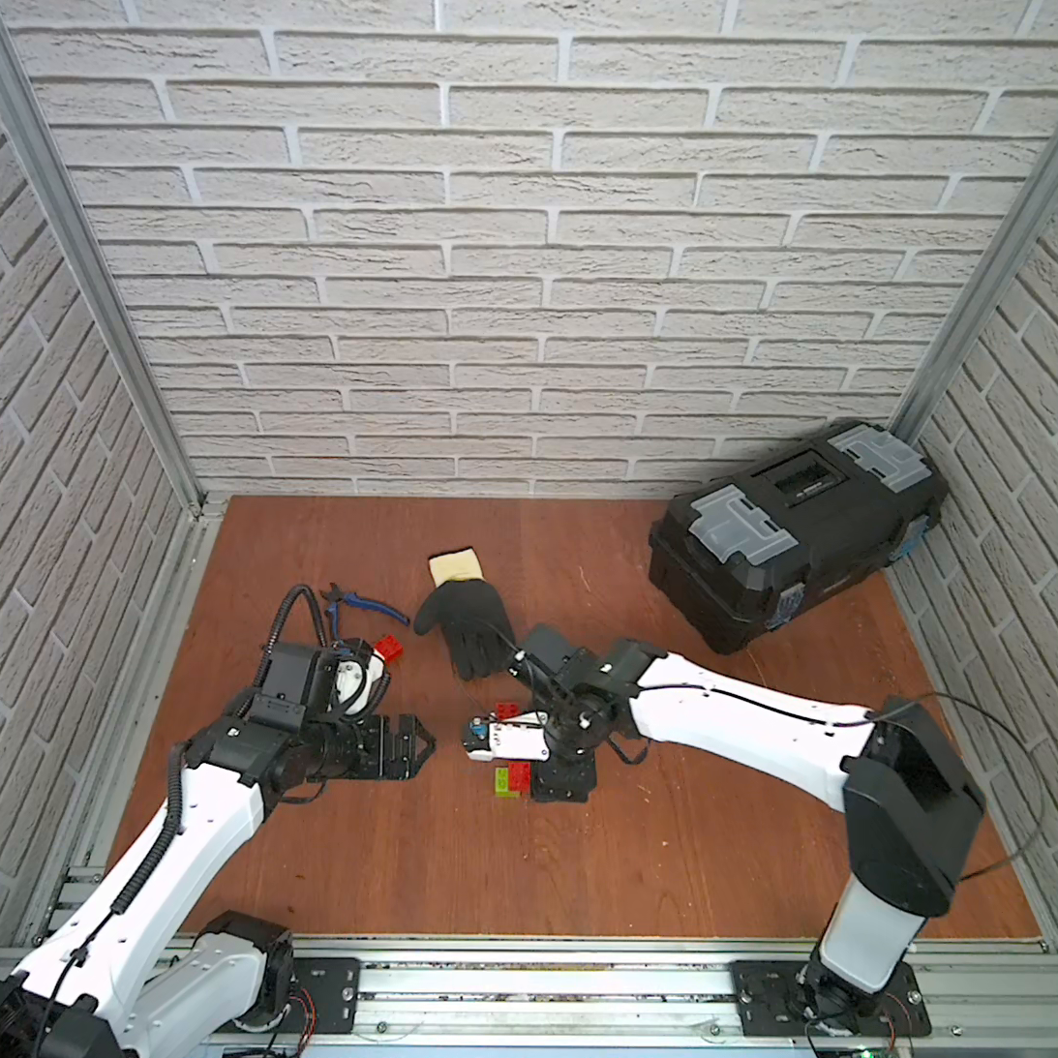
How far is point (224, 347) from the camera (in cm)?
104.7
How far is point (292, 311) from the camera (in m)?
1.00
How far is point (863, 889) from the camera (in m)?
0.50
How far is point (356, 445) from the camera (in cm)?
118.7
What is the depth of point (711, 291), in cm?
97.9
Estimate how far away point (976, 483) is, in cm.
99.0
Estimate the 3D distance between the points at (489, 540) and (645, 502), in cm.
28.5
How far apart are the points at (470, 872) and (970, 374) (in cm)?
97.0
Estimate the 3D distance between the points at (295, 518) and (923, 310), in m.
1.02
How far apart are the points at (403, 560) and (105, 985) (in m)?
0.78
